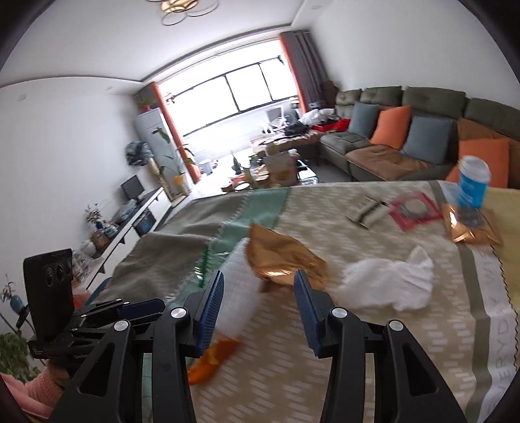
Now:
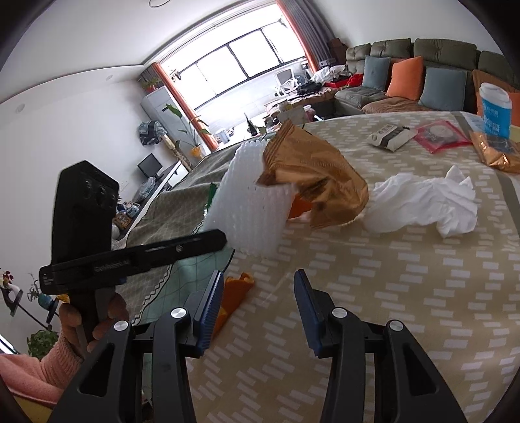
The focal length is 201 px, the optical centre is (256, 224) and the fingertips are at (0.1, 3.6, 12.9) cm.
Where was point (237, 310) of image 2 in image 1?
[226, 360]
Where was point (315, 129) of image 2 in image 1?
[299, 194]
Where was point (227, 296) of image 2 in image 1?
[217, 350]
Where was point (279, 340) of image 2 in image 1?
[263, 385]
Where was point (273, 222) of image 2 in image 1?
[254, 296]
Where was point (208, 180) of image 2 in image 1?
[196, 232]
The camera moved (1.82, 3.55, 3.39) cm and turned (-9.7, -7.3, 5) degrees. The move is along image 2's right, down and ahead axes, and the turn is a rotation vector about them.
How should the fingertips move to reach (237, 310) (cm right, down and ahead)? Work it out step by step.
In image 1: (226, 360)
Lens distortion: too large to triangulate
Depth ≈ 14.4 cm
Right of the camera ≈ -1.5 cm
Down from the camera ≈ 6.6 cm
From the fingertips = (right, down, depth) - fingertips = (-1.5, 6.6, 14.4) - (0.1, 3.6, 12.9) = (-1.6, 3.0, 1.5) cm
Between the fingers? no
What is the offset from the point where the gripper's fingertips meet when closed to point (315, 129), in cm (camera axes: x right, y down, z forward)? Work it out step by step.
In image 1: (299, 194)
Lens distortion: too large to triangulate
Depth ≈ 29.2 cm
Right of the camera ≈ 9.5 cm
Down from the camera ≈ -15.6 cm
From the fingertips = (right, down, depth) - fingertips = (9.5, -15.6, 29.2) - (0.1, 3.6, 12.9) = (9.4, -19.2, 16.3) cm
Between the fingers? no
